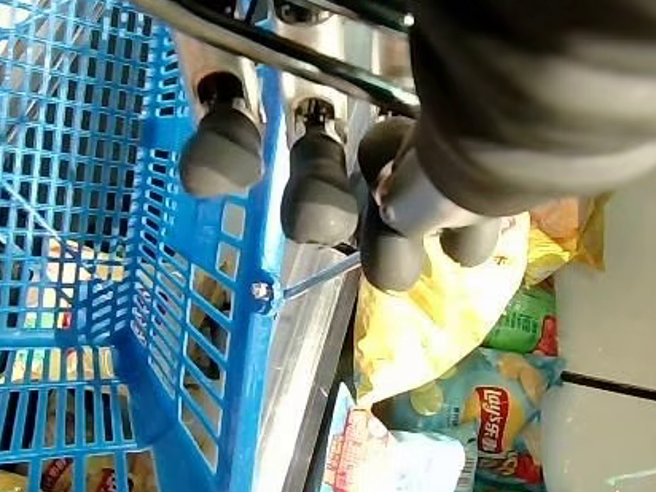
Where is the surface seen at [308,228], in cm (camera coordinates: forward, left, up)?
(12.1, 0.5, 0.4)

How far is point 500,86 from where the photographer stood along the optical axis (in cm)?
6.1

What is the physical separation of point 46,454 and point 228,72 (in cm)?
25.4

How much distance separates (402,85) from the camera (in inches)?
4.35

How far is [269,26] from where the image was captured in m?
0.110

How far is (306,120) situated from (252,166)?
2.5cm

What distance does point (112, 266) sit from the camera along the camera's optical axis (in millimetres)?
382

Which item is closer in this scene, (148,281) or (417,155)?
(417,155)

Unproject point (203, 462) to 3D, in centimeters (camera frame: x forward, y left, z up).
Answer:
(25.8, 6.5, -11.3)

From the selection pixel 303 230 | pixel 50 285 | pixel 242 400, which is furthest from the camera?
pixel 50 285

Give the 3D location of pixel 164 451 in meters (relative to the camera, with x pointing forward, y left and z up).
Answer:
(0.283, 0.093, -0.117)

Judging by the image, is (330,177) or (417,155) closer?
(417,155)

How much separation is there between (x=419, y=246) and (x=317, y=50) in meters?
0.054

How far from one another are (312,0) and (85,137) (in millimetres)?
340

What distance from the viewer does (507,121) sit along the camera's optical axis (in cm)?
6.5

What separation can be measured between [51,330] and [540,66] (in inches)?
15.73

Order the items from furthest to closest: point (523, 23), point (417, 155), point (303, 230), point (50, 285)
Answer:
point (50, 285), point (303, 230), point (417, 155), point (523, 23)

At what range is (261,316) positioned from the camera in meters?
0.227

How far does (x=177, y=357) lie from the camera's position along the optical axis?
317mm

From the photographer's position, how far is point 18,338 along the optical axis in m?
0.359

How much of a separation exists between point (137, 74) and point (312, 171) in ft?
1.001

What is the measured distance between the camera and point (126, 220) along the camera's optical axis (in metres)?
0.389

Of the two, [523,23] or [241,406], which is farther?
[241,406]
